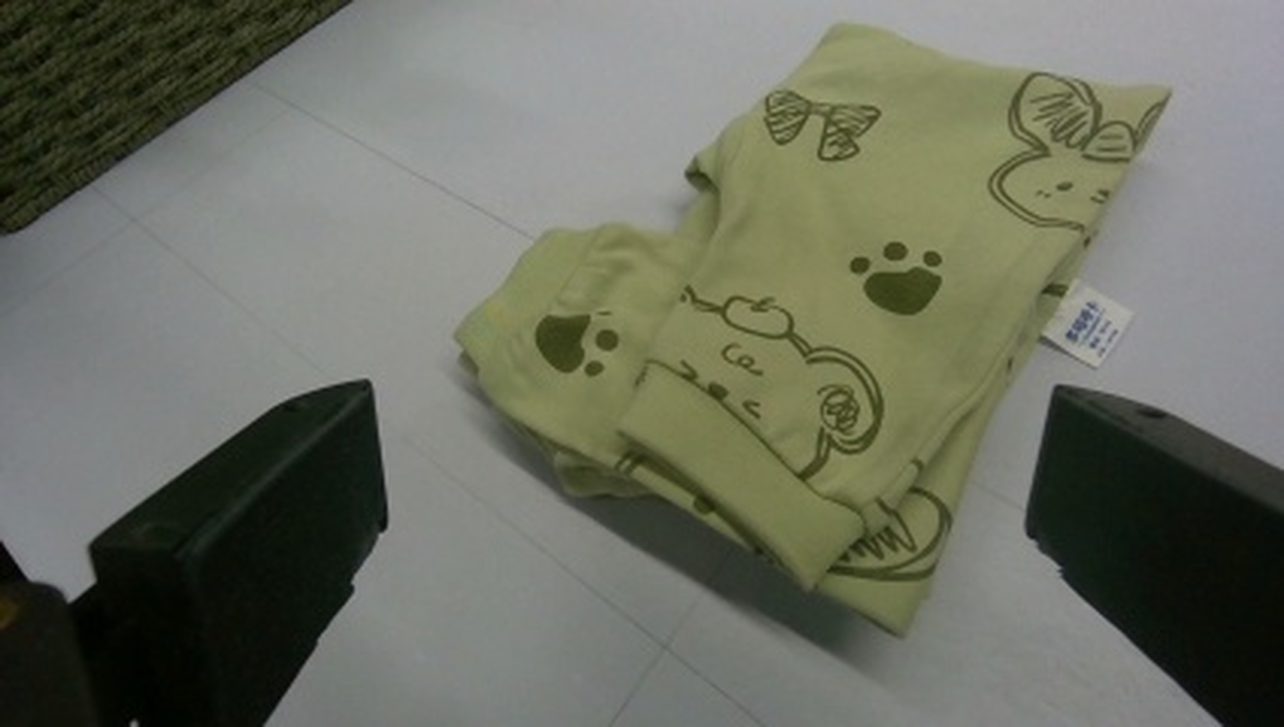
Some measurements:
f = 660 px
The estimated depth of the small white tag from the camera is 21.7 centimeters.
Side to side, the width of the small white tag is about 2.0 centimeters.
